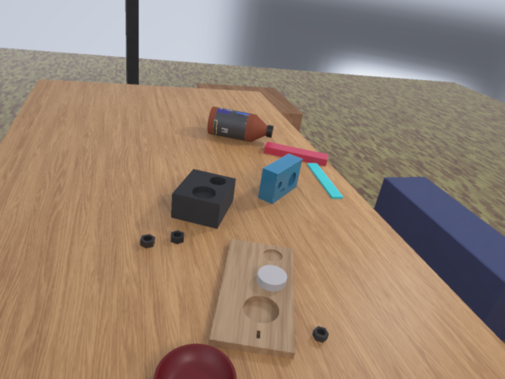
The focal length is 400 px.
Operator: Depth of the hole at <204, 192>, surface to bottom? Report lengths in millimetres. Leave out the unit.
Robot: 11
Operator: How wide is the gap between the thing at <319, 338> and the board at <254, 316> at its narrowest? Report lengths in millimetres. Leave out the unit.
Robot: 23
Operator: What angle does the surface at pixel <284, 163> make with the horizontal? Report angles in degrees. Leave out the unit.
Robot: 0
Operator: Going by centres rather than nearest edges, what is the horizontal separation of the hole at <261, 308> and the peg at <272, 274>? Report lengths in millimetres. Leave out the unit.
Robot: 54
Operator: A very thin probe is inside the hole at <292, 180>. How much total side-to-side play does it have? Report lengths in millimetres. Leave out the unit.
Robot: 31
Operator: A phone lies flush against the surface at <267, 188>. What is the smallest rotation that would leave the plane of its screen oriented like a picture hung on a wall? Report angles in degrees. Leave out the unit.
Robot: 0
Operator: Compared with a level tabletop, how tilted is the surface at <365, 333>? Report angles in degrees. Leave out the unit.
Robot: 0
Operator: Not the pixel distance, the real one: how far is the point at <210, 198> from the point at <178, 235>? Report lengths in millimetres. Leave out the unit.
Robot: 76
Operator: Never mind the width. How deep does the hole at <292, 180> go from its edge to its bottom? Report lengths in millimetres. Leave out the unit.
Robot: 6
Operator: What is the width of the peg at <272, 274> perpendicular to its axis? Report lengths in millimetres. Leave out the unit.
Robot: 39
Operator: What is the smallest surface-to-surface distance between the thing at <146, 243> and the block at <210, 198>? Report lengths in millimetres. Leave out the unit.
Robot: 67
